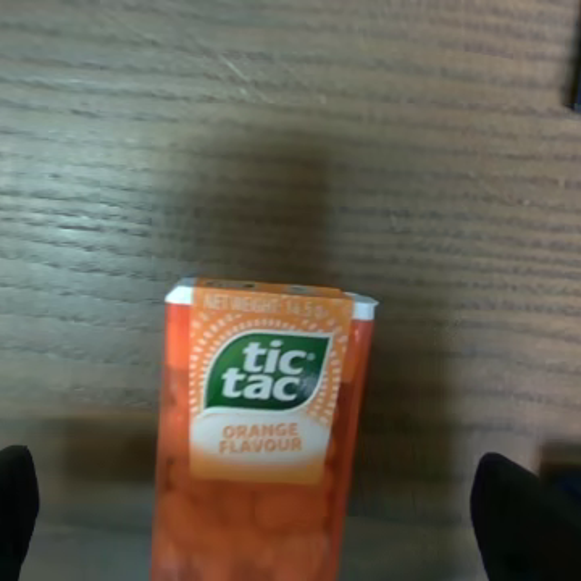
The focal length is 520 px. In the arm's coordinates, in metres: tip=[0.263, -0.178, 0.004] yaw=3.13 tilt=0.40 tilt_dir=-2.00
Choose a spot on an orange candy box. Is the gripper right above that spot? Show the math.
Orange candy box: pixel (263, 436)
Where the gripper would land: (244, 485)
Gap right in the image ≈ 0.002 m
Gap up in the image ≈ 0.013 m
Image right, in the arm's axes = (cos(yaw), sin(yaw)) = (cos(3.13), sin(3.13)) = (-1.000, 0.012)
Image up, in the arm's axes = (-sin(yaw), cos(yaw)) = (-0.012, -1.000)
Move = gap right · image right + gap up · image up = 0.002 · (-1.000, 0.012) + 0.013 · (-0.012, -1.000) = (-0.002, -0.013) m
Goal = tip + move = (0.263, -0.178) + (-0.002, -0.013) = (0.261, -0.191) m
Length of the move = √((-0.002)² + (-0.013)²) = 0.013 m
Lined up (within 0.02 m)? 0.013 < 0.02, so yes
